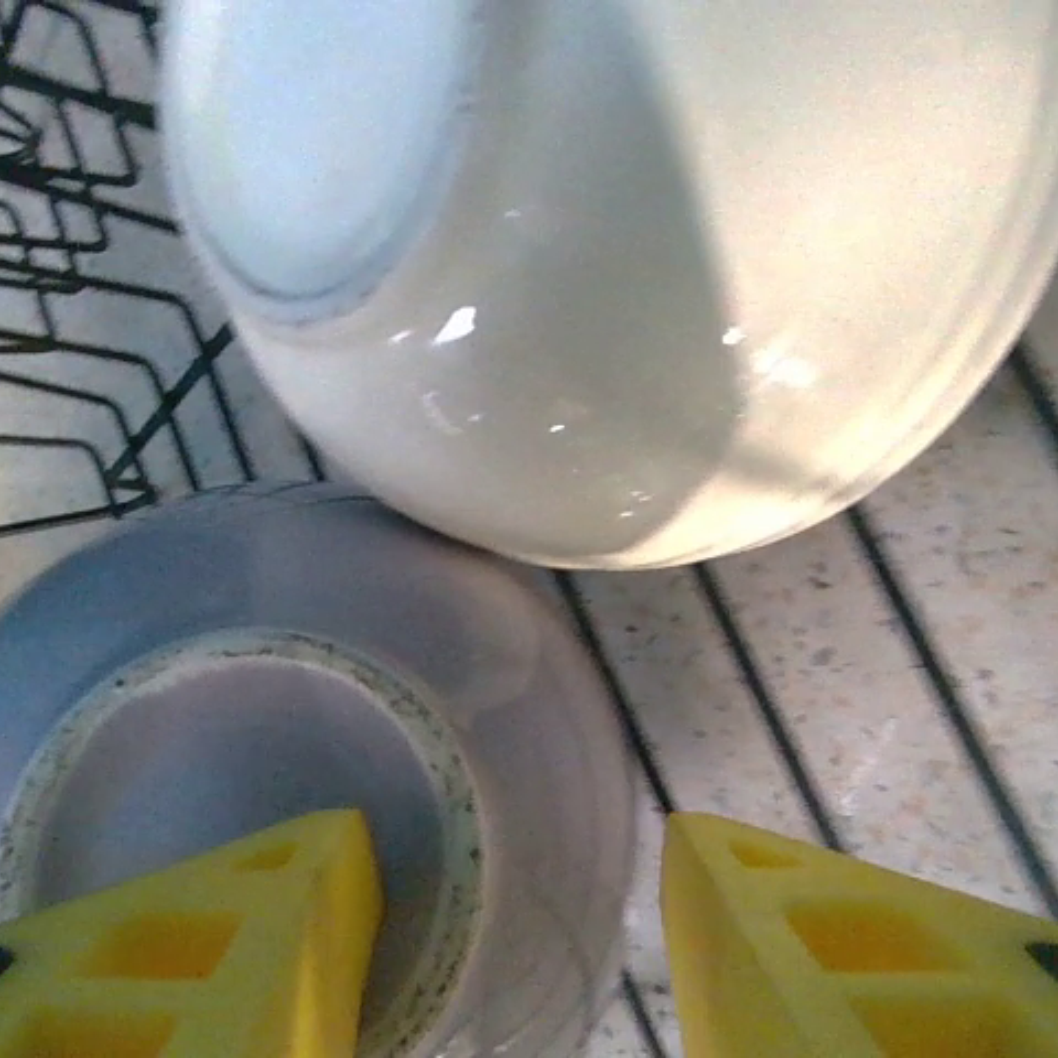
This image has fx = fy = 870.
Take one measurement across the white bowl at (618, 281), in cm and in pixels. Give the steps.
Actual size ≈ 8.7 cm
Edges: (217, 284), (1043, 284)
Apparent size = 1043 − 217 = 826 px
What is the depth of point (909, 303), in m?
0.077
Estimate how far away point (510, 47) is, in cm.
6.8
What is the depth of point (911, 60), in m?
0.071
